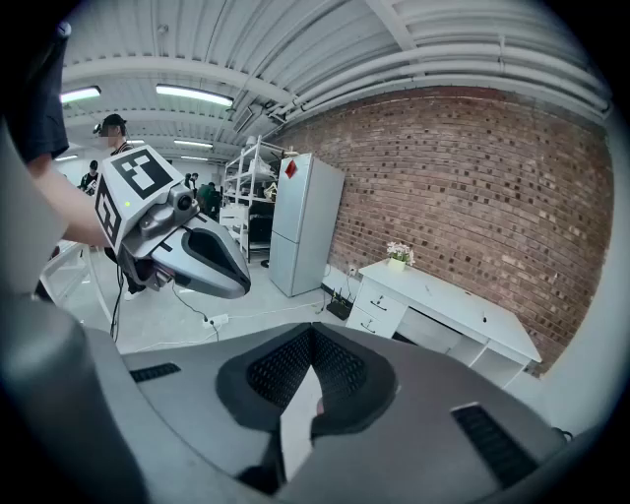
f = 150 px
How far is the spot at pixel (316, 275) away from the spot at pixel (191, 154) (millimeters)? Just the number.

6608

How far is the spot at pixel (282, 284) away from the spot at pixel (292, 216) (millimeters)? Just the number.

848

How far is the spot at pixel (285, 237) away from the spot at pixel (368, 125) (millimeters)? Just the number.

1651

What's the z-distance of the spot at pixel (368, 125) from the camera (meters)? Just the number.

1.399

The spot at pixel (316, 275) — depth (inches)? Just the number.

75.8

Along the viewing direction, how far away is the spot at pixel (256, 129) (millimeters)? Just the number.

2851

